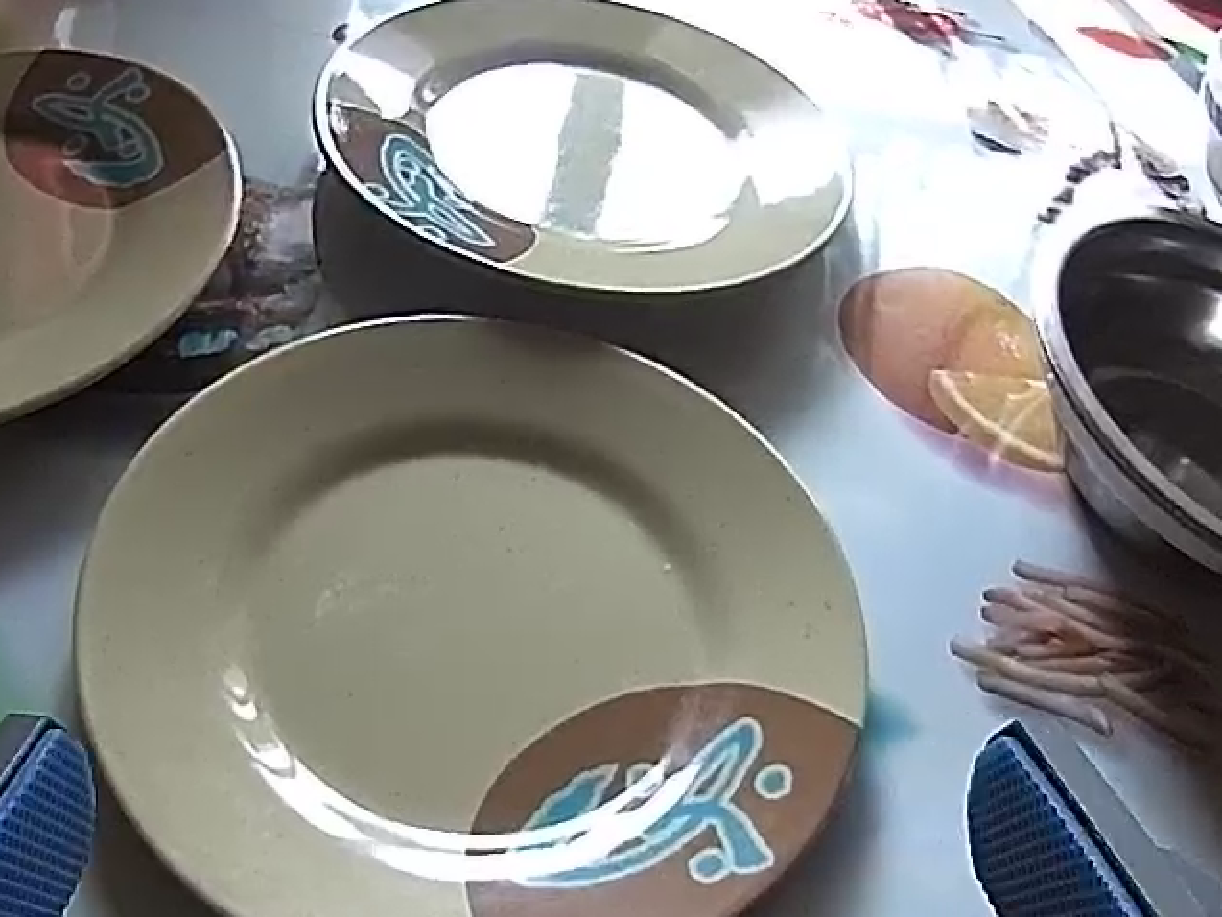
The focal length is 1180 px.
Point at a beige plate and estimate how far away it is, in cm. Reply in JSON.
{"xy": [469, 649], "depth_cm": 22.2}
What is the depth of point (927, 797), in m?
0.211
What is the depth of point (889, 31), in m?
0.419
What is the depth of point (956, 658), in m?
0.234
